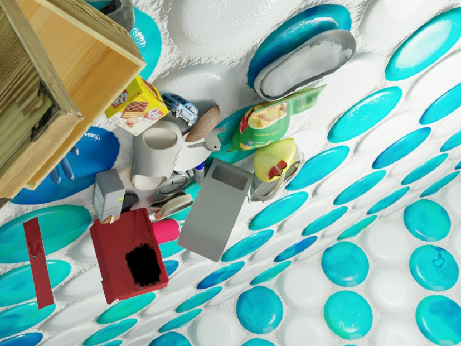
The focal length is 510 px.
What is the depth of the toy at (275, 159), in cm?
135.2
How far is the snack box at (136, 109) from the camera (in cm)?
95.0
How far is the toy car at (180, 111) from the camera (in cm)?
104.2
